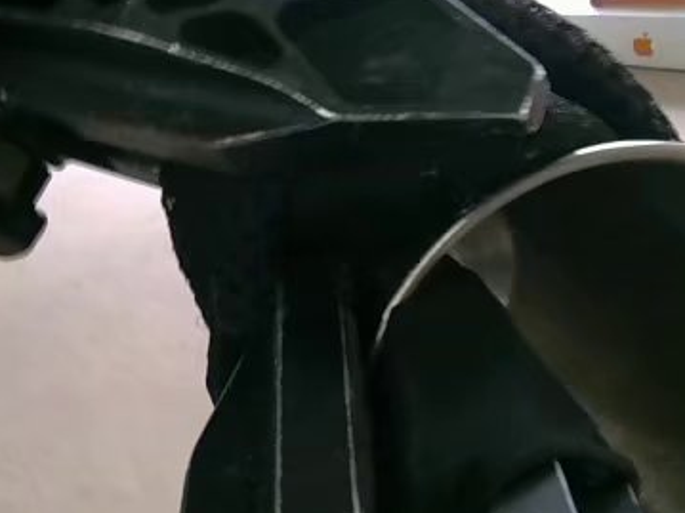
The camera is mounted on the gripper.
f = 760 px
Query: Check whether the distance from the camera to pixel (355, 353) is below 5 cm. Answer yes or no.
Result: no
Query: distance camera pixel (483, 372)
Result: 6.3 cm
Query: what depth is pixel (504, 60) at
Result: 6.7 cm
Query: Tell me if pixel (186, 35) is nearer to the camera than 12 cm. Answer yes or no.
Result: yes
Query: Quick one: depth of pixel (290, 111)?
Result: 6.4 cm
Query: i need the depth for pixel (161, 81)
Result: 6.9 cm
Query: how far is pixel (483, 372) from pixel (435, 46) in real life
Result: 2.9 cm
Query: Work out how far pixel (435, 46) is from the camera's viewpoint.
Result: 6.8 cm
